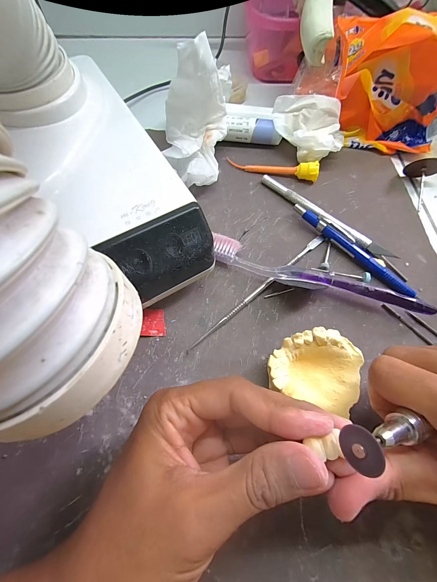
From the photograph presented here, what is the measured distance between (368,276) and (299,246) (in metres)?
0.060

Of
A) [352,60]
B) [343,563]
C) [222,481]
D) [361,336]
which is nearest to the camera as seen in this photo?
[222,481]

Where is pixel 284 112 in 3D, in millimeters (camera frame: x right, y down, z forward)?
(65, -177, 258)

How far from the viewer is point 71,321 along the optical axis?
0.212ft

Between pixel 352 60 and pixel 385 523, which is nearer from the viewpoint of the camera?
pixel 385 523

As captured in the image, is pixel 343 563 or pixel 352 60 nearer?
pixel 343 563

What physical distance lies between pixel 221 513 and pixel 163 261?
12.3 centimetres

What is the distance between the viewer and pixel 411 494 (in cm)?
11.0

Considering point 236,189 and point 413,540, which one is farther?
point 236,189

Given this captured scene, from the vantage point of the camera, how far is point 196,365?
187 mm

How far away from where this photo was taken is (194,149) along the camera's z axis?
0.237 metres

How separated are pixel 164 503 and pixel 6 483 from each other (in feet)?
0.406

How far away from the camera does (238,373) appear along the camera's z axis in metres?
0.186

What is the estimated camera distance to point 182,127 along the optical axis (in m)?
0.227

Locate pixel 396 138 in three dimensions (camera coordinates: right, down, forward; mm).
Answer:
(193, -165, 281)

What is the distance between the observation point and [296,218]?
0.242 m

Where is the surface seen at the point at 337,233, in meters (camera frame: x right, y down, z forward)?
(0.102, -0.050, 0.222)

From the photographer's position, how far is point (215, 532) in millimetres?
95

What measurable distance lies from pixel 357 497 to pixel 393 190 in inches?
10.52

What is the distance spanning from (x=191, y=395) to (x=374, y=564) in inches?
5.81

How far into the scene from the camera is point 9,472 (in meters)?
0.158

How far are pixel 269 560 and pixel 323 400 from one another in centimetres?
9.3

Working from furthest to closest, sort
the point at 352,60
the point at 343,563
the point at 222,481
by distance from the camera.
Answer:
the point at 352,60, the point at 343,563, the point at 222,481
